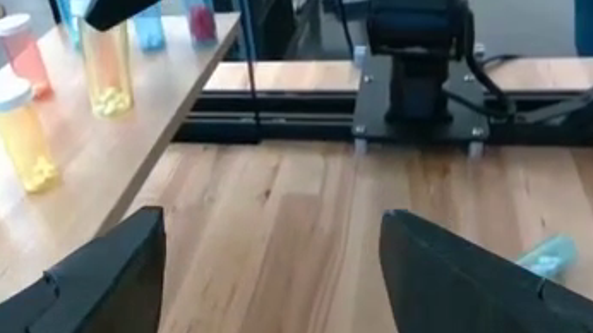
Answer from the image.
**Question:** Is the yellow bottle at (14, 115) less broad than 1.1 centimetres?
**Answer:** no

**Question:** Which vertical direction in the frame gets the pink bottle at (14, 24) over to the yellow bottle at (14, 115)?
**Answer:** down

